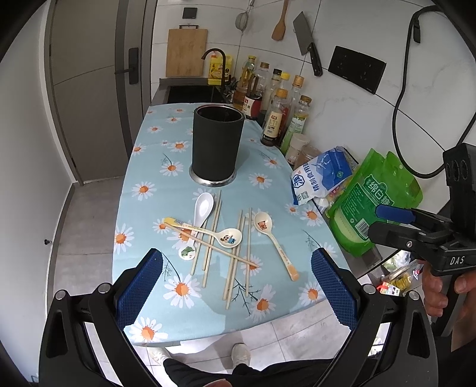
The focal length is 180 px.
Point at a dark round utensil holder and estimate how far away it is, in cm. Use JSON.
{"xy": [216, 143], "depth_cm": 35.1}
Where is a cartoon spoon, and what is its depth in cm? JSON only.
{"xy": [229, 238], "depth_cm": 34.3}
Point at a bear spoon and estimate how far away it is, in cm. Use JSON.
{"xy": [267, 232], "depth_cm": 36.5}
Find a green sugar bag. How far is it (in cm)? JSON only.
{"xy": [372, 202], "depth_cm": 30.5}
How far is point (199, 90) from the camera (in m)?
1.07
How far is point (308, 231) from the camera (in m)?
0.39
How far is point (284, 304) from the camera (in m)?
0.27
